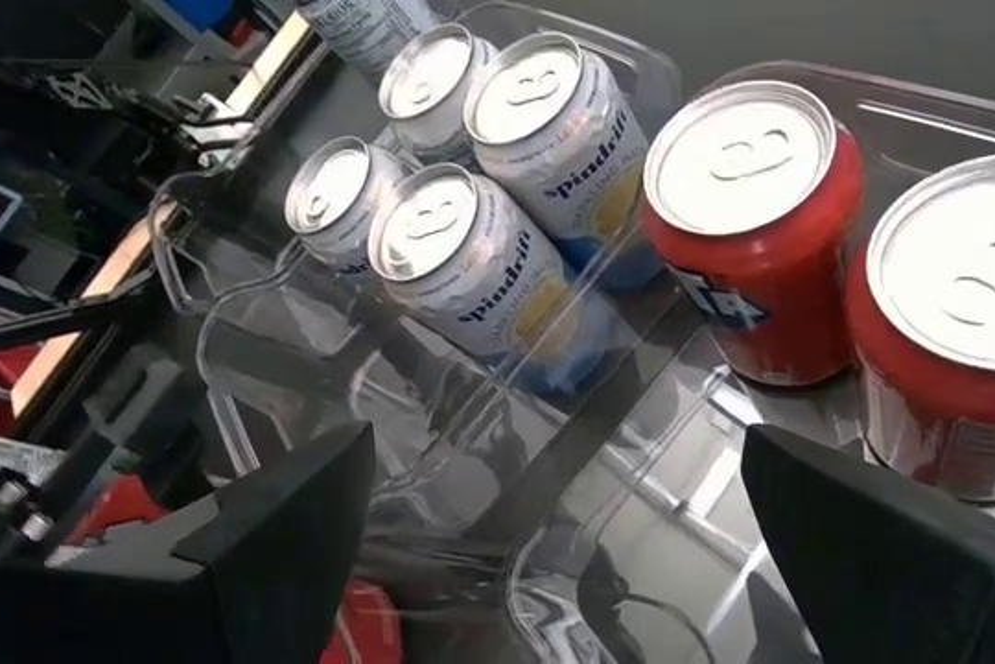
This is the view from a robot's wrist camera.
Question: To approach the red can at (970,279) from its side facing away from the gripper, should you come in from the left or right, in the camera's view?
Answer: right

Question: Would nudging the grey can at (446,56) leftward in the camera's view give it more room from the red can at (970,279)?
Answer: yes

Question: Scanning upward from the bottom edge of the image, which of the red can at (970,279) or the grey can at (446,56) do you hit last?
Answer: the grey can

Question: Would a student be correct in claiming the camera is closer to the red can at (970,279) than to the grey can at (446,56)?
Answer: yes

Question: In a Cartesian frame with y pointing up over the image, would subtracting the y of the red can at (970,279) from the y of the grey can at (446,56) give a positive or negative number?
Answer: positive

